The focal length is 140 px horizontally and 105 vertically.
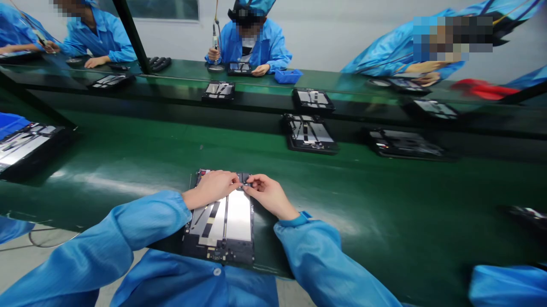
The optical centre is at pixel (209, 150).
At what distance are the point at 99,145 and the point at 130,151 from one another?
12.8 cm

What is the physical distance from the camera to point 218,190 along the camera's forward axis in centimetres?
29.1

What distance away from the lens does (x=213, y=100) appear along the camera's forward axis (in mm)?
688

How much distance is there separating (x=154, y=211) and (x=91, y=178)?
0.965 feet

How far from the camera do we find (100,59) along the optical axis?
36.31 inches

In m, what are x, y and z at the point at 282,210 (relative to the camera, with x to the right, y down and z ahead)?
(0.151, 0.166, 0.282)

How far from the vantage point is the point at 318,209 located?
350mm

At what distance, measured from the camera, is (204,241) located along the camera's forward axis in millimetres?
286

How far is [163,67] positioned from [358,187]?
4.327 ft

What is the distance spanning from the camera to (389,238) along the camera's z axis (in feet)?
1.03

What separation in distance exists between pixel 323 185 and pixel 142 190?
1.702 feet

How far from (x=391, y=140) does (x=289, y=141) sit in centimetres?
38.7

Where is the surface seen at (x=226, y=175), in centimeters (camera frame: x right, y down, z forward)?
(3.8, 7.8, 31.1)

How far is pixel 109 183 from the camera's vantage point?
0.39 metres

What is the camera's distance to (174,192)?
29.6 centimetres

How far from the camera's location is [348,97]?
111.1 centimetres

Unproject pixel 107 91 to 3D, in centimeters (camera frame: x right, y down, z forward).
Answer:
(-53.4, -41.0, 70.6)

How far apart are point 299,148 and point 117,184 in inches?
23.49
